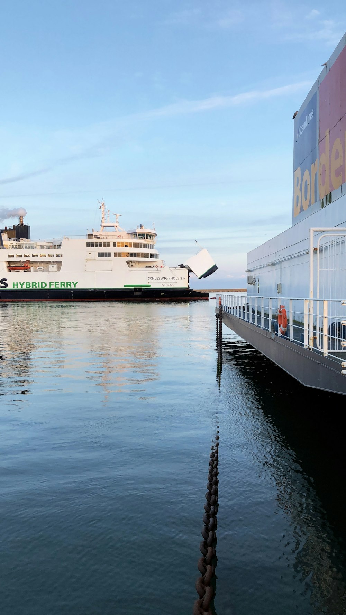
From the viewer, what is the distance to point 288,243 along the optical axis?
20078mm

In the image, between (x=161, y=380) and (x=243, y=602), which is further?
(x=161, y=380)

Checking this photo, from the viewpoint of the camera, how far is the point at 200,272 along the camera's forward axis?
7769 cm

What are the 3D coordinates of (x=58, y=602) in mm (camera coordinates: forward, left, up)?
(4266, 1027, -2638)

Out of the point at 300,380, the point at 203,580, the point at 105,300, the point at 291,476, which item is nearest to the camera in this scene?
the point at 203,580

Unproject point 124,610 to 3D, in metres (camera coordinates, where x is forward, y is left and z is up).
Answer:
(4.16, 0.43, -2.64)

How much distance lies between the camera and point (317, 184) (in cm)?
2123

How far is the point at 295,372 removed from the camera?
962 cm

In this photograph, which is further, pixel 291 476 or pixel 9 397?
pixel 9 397

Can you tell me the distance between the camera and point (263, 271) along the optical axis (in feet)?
93.7

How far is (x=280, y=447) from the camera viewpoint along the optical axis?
8.46 m

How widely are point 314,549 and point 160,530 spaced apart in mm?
1687

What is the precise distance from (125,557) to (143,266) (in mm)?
75672

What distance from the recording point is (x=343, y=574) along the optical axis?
15.3 ft

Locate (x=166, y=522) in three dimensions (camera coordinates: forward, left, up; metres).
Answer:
(5.55, 0.07, -2.51)

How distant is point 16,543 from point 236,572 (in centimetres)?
237

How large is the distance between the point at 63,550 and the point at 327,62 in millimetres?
20356

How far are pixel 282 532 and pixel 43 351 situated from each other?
17819 mm

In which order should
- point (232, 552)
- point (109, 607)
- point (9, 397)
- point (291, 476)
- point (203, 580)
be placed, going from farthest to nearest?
point (9, 397), point (291, 476), point (232, 552), point (109, 607), point (203, 580)

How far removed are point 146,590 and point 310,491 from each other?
308 centimetres

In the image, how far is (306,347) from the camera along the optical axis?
9.23 meters

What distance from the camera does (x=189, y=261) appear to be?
76625 mm
